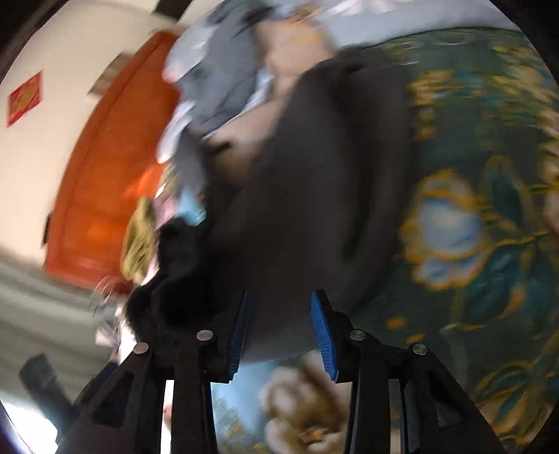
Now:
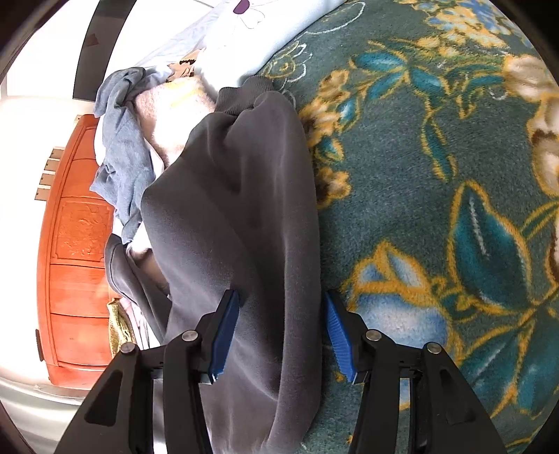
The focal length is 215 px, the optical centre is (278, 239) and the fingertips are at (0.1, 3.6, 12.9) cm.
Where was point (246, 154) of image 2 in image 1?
[361, 95]
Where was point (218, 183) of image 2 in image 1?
[333, 106]
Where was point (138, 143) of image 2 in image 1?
[251, 56]
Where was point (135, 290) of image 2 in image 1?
[202, 175]
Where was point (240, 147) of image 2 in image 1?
[357, 88]
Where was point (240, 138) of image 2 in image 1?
[359, 83]
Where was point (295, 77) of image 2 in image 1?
[404, 62]
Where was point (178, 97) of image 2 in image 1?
[301, 35]
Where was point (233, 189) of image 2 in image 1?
[346, 112]
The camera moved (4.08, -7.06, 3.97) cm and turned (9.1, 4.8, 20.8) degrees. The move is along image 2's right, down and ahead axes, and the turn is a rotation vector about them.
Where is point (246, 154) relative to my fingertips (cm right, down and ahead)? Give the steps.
Match in image 1: (361, 95)
Lens distortion: too large to triangulate
Depth by eye ≈ 14.2 cm
Right of the camera ≈ -2.2 cm
Down from the camera ≈ -6.0 cm
From the fingertips = (right, down, depth) - fingertips = (-2.2, -6.0, 14.2) - (0.1, 3.6, 12.9) = (-2.3, -9.6, 1.3) cm
Between the fingers? no
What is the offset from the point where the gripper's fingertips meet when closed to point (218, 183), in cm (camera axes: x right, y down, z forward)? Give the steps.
Match in image 1: (333, 106)
Lens distortion: too large to triangulate
Depth by eye ≈ 14.4 cm
Right of the camera ≈ -4.2 cm
Down from the camera ≈ -4.0 cm
From the fingertips = (right, down, depth) - fingertips = (-4.2, -4.0, 14.4) - (0.1, 3.6, 12.9) = (-4.3, -7.6, 1.5) cm
Between the fingers? no
